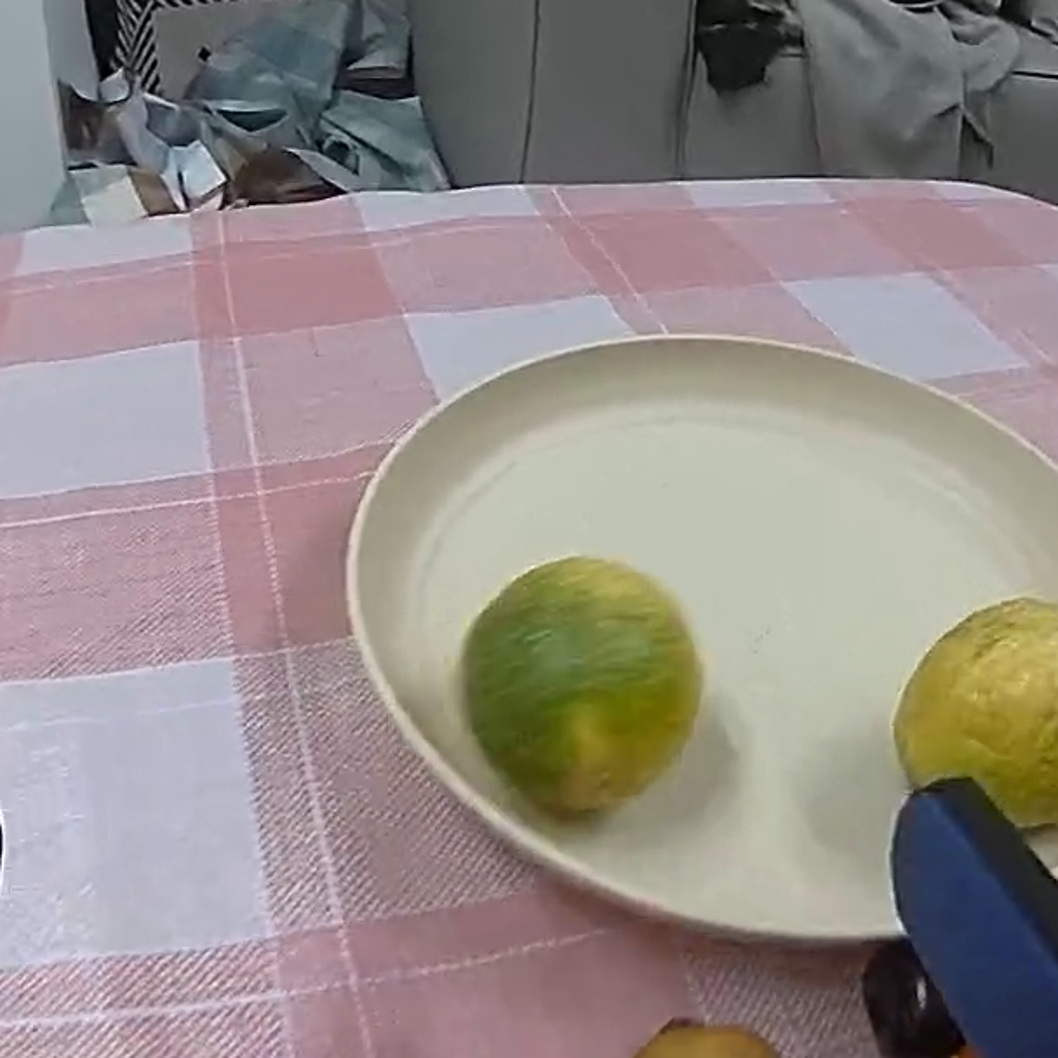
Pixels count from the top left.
### To get the yellow fruit located at (1017, 712) out of the picture by the shortest sideways route, do I slide it right or left?
right

### Suppose the yellow fruit located at (1017, 712) got nudged directly away from the green-yellow fruit located at (582, 686). Would it move to the right or left in the image?
right

